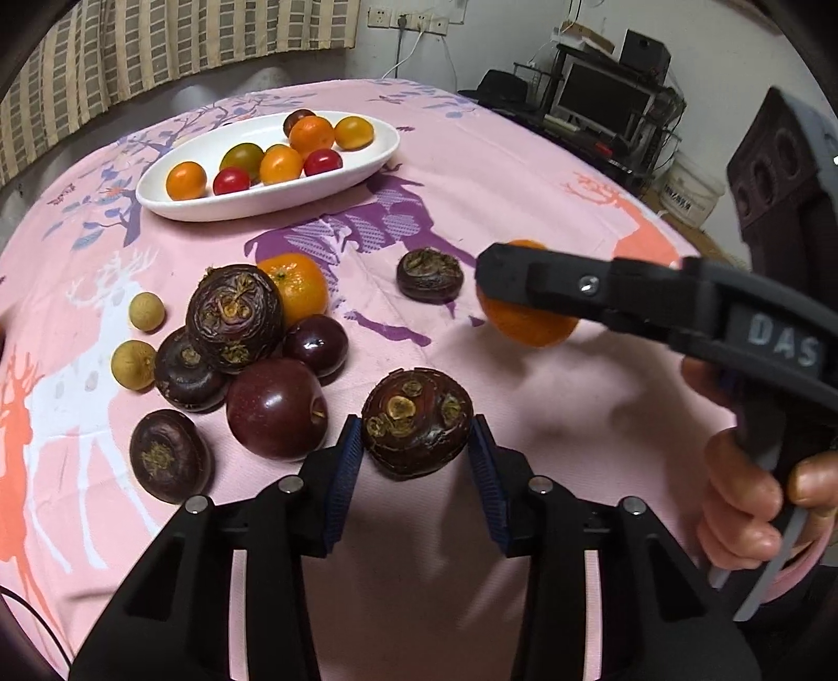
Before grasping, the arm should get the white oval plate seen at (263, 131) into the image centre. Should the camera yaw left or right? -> left
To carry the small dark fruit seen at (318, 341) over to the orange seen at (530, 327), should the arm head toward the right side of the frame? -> yes
